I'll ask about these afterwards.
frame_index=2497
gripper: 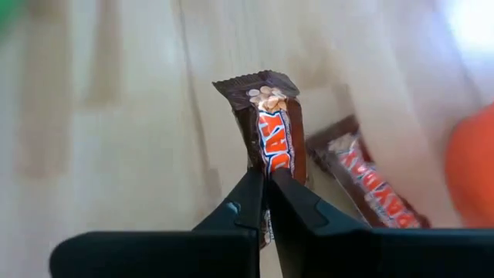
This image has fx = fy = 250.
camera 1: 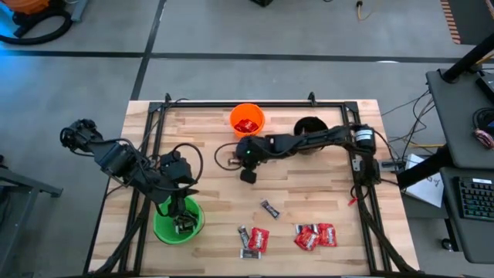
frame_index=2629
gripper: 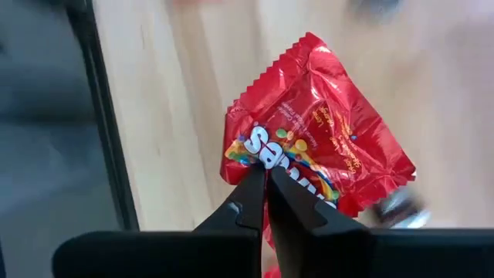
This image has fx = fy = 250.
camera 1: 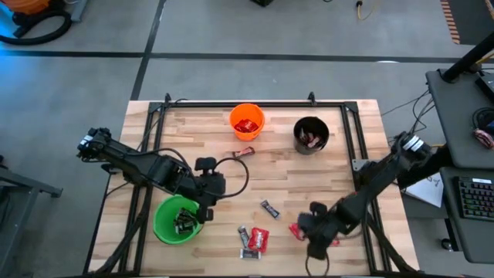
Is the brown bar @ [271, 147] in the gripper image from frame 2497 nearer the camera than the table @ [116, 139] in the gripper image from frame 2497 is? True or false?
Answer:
true
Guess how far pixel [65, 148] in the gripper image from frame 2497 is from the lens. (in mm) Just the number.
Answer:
188
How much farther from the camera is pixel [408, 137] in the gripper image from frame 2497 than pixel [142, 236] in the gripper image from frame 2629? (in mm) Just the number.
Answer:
149
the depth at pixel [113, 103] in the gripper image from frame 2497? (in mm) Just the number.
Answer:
197
